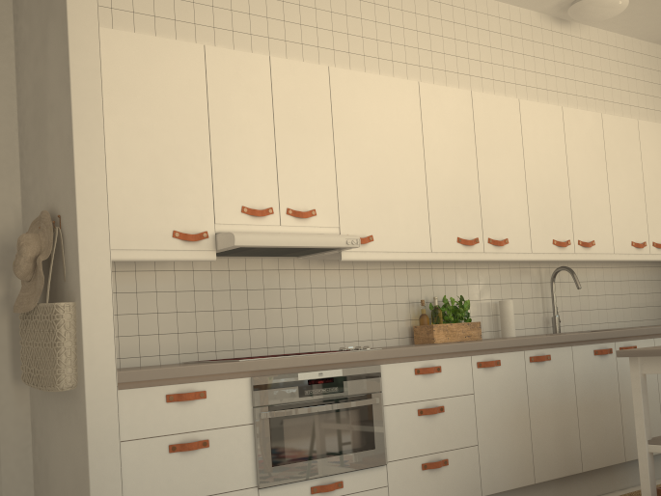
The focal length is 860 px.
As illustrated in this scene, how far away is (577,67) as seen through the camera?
17.9 ft

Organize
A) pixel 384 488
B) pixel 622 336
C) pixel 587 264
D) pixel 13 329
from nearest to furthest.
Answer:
pixel 13 329 → pixel 384 488 → pixel 622 336 → pixel 587 264

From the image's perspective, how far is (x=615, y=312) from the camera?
5947mm

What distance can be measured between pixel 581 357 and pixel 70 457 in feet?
9.49

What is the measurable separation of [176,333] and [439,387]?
1279 mm

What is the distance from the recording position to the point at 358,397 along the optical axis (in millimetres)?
3782

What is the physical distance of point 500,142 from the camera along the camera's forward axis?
4924 mm

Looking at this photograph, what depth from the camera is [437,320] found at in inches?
184

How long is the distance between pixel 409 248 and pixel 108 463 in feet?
6.49

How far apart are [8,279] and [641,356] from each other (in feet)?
8.66

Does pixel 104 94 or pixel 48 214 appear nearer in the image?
pixel 48 214

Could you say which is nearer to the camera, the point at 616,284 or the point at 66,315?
the point at 66,315

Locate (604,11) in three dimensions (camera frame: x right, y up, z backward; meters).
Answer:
(1.61, 1.39, -5.09)

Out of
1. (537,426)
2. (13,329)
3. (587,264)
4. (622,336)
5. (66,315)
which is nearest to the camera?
(66,315)

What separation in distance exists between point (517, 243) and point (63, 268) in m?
2.70

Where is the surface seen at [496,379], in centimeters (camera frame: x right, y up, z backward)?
(85, -67, -434)

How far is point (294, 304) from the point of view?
4.33 m

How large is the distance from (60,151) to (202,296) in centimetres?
109

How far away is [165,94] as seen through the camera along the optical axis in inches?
144

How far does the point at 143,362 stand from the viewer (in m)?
3.80

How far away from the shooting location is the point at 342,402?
369 centimetres

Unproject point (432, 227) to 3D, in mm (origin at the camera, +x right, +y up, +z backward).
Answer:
(539, 108, -4518)

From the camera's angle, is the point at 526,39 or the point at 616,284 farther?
the point at 616,284
